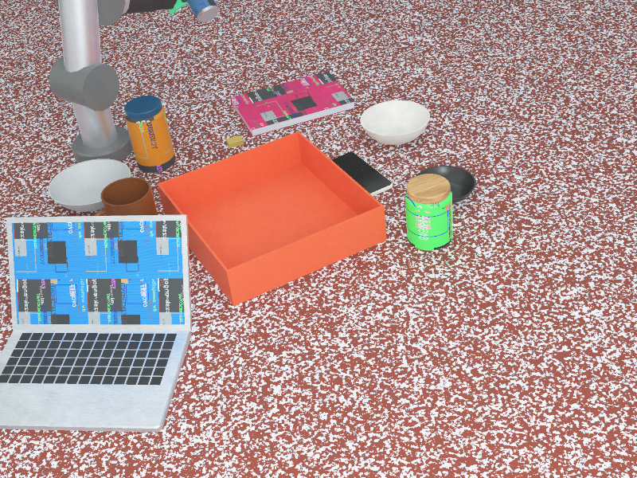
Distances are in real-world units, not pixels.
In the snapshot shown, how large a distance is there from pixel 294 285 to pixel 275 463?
37.5 centimetres

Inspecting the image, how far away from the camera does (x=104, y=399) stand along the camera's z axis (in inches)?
54.63

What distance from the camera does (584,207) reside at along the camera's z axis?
1.662 meters

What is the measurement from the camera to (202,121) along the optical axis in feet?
6.719

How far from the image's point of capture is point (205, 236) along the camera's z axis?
1.704 m

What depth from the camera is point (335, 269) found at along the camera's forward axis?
1.594 metres

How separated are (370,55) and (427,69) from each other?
0.160 meters

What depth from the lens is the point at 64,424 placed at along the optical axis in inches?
53.39

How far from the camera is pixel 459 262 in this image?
1.576m

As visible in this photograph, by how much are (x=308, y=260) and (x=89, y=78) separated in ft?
1.997

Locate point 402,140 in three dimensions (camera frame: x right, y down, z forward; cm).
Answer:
(16.8, -19.7, 185.0)

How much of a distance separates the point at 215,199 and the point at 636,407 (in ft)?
2.871

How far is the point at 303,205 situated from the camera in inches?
68.92

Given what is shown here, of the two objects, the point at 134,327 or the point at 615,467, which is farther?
the point at 134,327

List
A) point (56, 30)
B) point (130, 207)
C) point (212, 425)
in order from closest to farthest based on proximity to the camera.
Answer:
point (212, 425)
point (130, 207)
point (56, 30)

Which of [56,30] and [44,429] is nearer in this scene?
[44,429]

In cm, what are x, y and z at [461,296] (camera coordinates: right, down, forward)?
(23.3, 9.4, 150.7)
